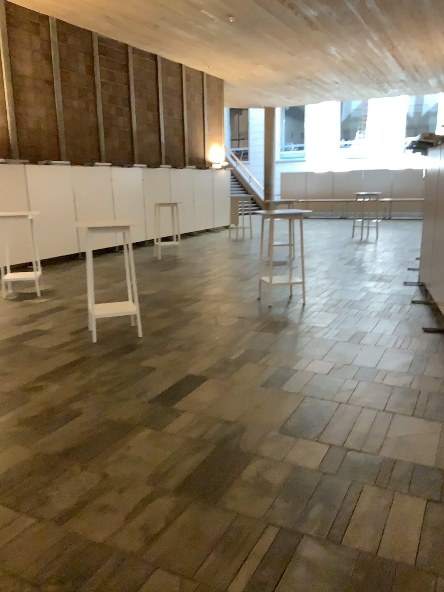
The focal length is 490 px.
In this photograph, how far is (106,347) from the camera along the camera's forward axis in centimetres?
474

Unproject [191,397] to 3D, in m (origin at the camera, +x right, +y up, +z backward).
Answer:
(-0.21, -0.80, -3.64)

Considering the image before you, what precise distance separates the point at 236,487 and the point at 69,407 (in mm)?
1492

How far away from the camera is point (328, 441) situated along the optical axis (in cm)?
301

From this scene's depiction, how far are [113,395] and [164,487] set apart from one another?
4.09ft

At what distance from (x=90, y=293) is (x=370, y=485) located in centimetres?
334

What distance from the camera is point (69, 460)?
282 cm

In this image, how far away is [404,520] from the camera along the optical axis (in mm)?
2320

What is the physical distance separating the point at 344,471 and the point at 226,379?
1.45m

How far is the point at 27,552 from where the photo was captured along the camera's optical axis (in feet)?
7.00

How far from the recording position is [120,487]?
257cm

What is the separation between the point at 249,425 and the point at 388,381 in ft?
4.39

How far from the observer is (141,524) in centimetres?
230

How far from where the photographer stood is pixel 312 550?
2.12 meters

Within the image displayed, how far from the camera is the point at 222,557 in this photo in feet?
6.87

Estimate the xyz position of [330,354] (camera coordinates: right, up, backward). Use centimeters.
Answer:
(101, -59, -455)

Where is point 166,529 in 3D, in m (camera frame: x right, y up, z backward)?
(-0.25, -1.10, -2.26)
